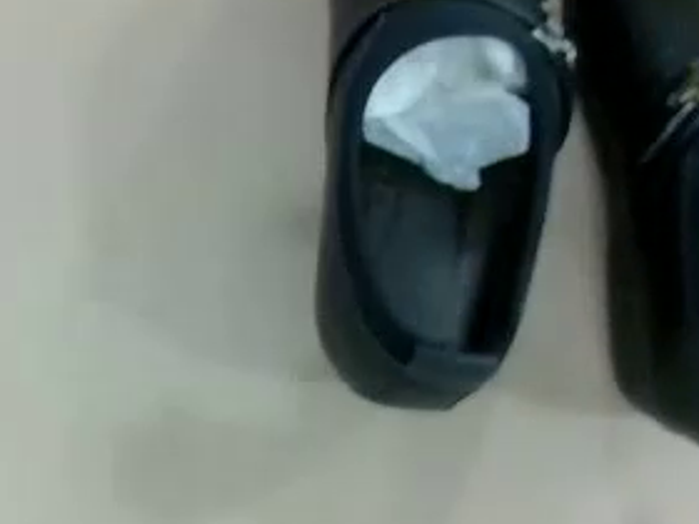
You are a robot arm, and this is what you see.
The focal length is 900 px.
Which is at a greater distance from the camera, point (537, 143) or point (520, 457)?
My answer is point (520, 457).
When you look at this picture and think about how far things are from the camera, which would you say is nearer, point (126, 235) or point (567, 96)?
That's point (567, 96).
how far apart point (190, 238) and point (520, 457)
Around 16.3 cm, point to point.
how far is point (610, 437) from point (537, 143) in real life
Just about 15.1 cm.
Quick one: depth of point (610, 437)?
37.8 cm.
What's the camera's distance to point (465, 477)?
Its depth is about 36.7 cm.
